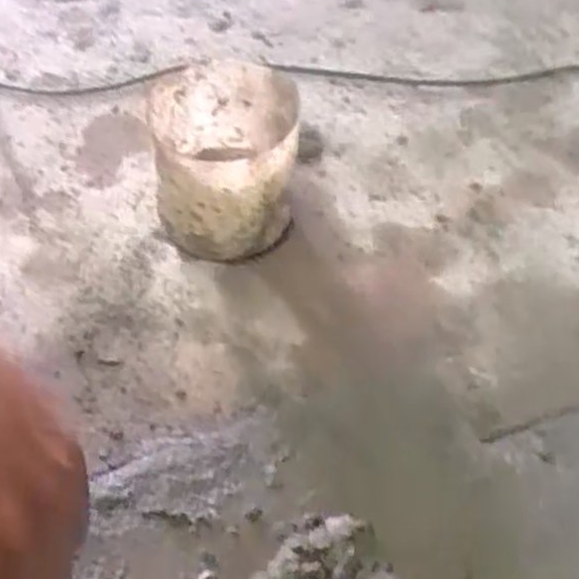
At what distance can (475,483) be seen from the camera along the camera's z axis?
27.47 inches

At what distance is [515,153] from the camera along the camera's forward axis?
3.121 feet

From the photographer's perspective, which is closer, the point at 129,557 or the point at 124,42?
the point at 129,557

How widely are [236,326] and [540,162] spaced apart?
420 mm

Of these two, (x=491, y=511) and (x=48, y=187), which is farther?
(x=48, y=187)

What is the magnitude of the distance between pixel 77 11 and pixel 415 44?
0.507 metres

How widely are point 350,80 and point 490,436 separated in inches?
20.91

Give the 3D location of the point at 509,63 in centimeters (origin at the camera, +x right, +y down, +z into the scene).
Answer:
(32.1, -33.2, 113.7)

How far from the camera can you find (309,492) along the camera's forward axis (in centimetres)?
68.2

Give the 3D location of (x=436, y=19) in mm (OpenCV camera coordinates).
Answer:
(219, -405, 1155)

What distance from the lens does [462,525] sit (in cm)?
67.2

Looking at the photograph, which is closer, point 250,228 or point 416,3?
point 250,228

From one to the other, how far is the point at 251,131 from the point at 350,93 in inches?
9.46

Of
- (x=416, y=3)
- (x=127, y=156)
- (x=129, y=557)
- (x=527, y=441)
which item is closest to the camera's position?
(x=129, y=557)

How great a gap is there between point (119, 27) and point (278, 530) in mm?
747

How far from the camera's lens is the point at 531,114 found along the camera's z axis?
1.064m

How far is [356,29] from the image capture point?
114.2 cm

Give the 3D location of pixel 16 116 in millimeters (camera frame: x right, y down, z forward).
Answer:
(-360, -228, 986)

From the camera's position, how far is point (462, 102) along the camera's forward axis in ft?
3.519

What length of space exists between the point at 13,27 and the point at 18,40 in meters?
0.019

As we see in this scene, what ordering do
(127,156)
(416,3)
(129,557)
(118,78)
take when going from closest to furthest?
(129,557), (127,156), (118,78), (416,3)

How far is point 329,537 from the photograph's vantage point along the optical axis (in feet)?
2.052

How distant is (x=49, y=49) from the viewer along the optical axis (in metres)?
1.071
